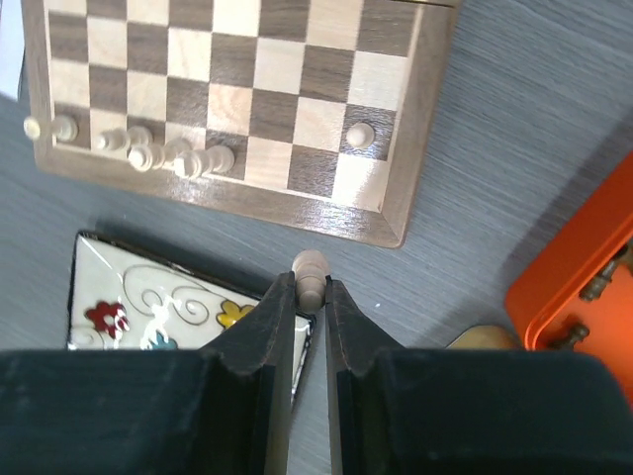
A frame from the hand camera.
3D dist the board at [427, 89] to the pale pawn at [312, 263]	13.5 centimeters
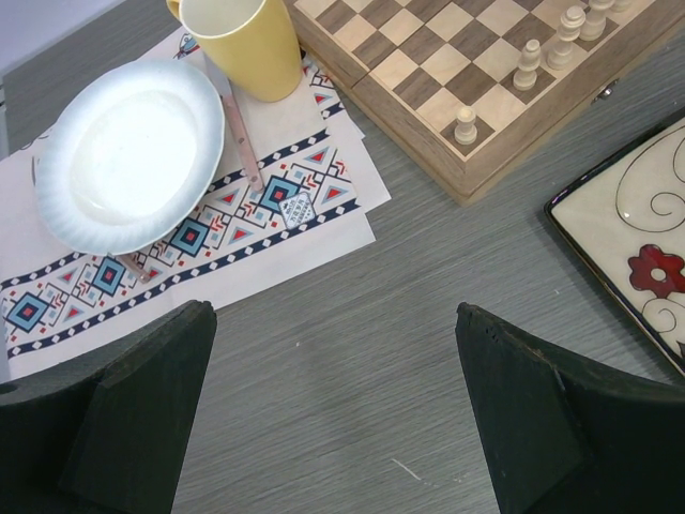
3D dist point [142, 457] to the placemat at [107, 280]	37.0 centimeters
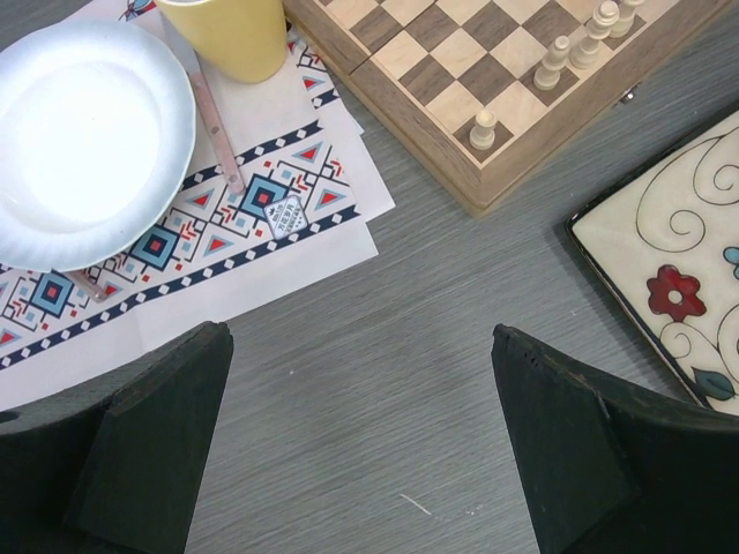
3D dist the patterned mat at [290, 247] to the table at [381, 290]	7.7 centimeters
